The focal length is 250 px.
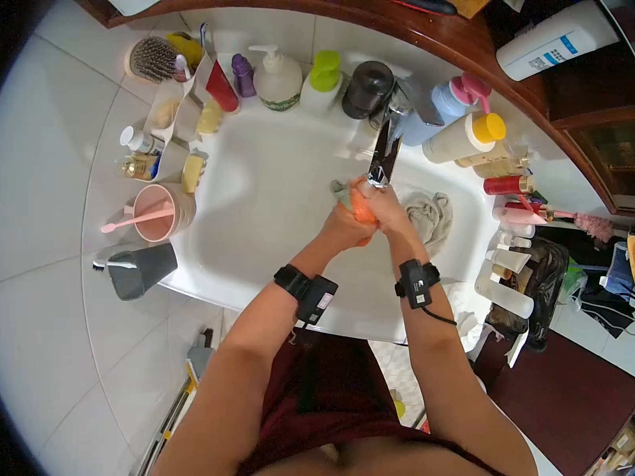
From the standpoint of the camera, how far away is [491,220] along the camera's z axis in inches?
18.23

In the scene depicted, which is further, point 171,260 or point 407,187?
point 407,187

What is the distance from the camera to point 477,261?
48.0cm

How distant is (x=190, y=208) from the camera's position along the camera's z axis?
1.309 feet

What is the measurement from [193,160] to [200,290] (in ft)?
0.88

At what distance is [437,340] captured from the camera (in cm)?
30.6

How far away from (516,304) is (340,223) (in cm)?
37.8

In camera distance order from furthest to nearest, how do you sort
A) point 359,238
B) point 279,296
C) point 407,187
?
point 407,187 → point 359,238 → point 279,296

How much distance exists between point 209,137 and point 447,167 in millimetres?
495

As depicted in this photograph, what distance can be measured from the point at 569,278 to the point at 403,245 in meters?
0.76

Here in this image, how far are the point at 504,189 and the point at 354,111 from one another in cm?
34.5

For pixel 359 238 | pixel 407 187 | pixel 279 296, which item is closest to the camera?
pixel 279 296

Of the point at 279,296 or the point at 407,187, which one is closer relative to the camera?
the point at 279,296

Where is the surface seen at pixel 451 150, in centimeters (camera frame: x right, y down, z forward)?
(23.0, -15.5, 36.3)

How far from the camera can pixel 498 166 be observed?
0.37 m

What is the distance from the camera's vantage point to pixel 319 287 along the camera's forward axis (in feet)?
1.11

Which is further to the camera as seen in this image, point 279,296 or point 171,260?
point 171,260

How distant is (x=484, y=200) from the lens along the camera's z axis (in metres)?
0.46

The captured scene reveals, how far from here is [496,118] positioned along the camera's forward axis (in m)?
0.25

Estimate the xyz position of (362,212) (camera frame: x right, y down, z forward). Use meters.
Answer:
(0.077, -0.044, 0.414)

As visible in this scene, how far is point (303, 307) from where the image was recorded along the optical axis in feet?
1.11

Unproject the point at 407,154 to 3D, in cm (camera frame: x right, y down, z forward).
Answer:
(19.2, -18.3, 48.2)

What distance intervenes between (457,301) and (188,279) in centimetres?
60.3
